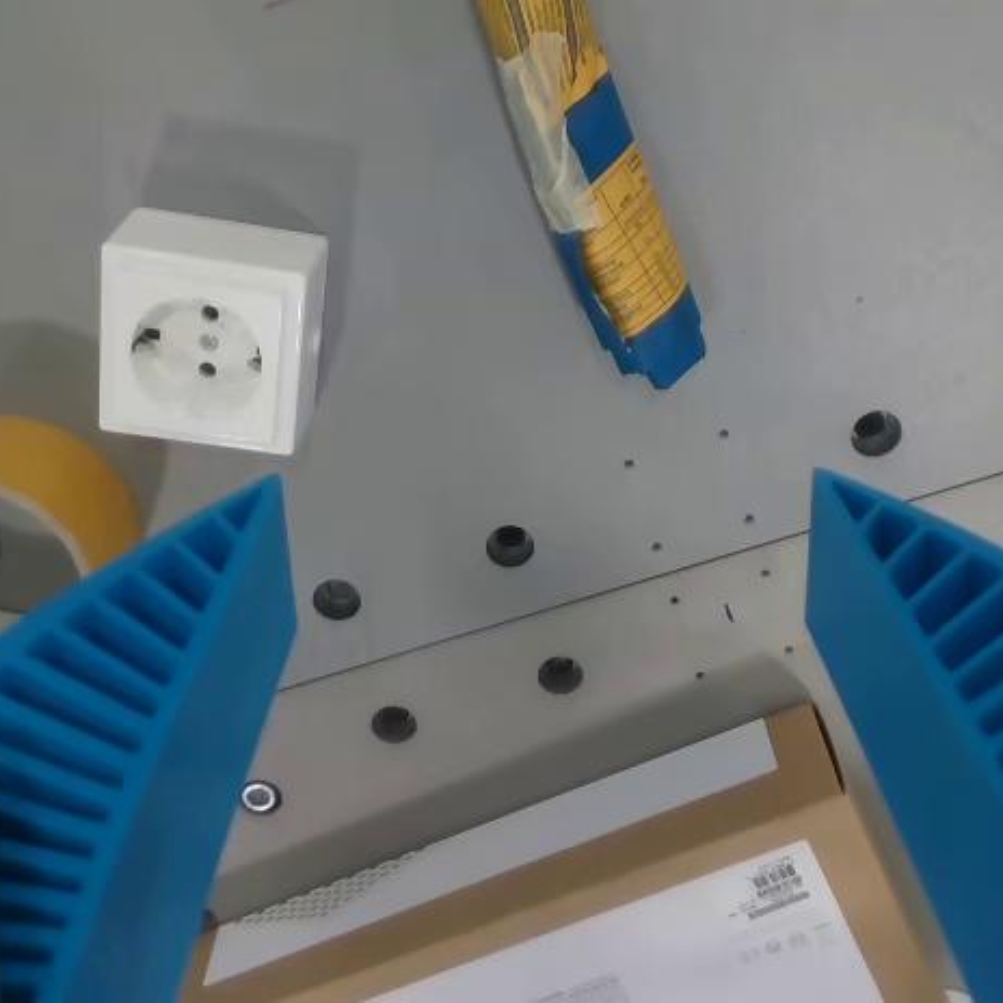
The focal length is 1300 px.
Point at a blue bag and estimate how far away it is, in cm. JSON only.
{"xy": [593, 182], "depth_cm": 40.4}
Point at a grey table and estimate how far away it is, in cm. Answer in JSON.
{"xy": [885, 161], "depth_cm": 43.4}
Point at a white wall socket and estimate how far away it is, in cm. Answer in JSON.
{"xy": [208, 329], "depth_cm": 41.9}
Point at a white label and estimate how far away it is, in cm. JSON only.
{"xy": [712, 906], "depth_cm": 48.4}
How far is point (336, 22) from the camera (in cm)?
41.3
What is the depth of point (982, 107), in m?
0.427
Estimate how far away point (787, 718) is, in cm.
51.6
